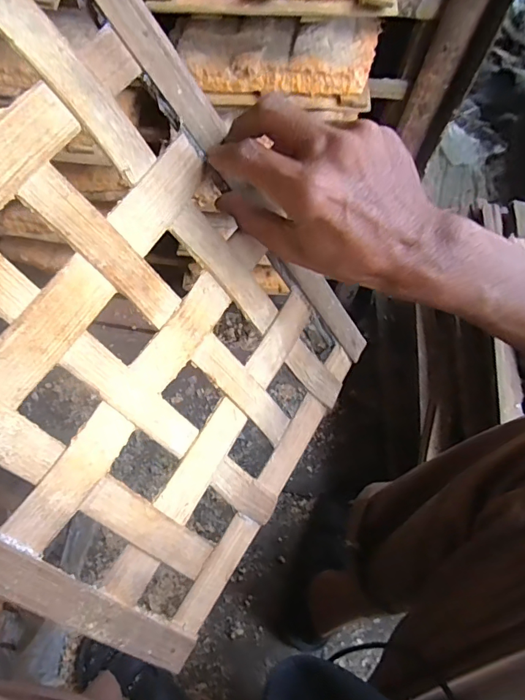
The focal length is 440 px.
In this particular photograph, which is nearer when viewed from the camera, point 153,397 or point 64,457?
point 64,457

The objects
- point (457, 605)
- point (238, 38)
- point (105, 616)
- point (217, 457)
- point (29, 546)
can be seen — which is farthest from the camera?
point (238, 38)

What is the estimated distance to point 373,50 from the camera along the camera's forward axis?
52.8 centimetres

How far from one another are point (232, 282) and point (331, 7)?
27.9 cm

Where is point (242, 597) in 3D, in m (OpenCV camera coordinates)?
(-0.034, 0.405, 0.667)

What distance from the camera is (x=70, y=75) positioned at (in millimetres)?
257

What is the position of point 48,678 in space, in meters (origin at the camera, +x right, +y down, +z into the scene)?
(-0.309, 0.475, 0.536)

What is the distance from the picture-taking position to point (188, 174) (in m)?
0.316

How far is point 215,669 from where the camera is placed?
0.613 m

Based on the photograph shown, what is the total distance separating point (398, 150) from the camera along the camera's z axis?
295 millimetres

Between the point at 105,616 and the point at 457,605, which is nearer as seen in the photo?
the point at 105,616

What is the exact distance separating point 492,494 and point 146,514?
0.263 meters

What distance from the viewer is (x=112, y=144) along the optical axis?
27.6 cm

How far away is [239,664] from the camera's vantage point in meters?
0.625

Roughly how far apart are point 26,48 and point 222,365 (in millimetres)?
215

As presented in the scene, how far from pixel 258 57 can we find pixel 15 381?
431 mm

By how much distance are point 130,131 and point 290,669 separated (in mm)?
430

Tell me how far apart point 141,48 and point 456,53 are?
371 millimetres

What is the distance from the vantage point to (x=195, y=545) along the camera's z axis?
0.308 meters

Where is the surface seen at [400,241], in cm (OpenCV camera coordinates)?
(8.1, -6.3, 29.8)

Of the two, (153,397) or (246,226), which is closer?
(153,397)

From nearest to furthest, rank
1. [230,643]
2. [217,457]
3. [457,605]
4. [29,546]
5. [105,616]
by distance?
[29,546] → [105,616] → [217,457] → [457,605] → [230,643]

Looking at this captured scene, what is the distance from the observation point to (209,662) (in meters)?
0.614
